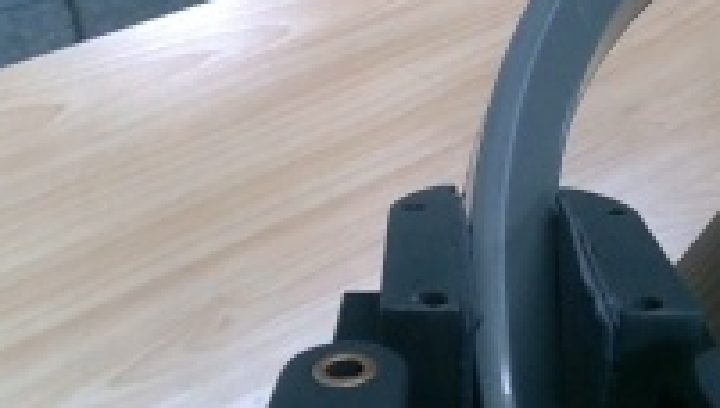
Is it more than 1.1 metres from the camera to the spot at (x=614, y=148)?
A) Yes
B) No

B)

Is it more than 3.1 metres from the camera to the spot at (x=98, y=19)?
A) No
B) Yes

A)

Is it more than 0.2 metres from the camera to the spot at (x=48, y=137)?
A) No
B) Yes

B)

Is it more than 0.32 metres from the camera to the spot at (x=145, y=191)?
A) Yes
B) No

A)

Is it more than 0.05 metres from the camera to the spot at (x=546, y=295)?
A) No
B) Yes

B)

Is it more than 0.26 metres from the camera to the spot at (x=463, y=5)?
A) No
B) Yes

B)

How far from the camera would you say the spot at (x=248, y=402) is?
A) 0.39 metres
B) 0.77 metres
C) 1.54 metres

A)

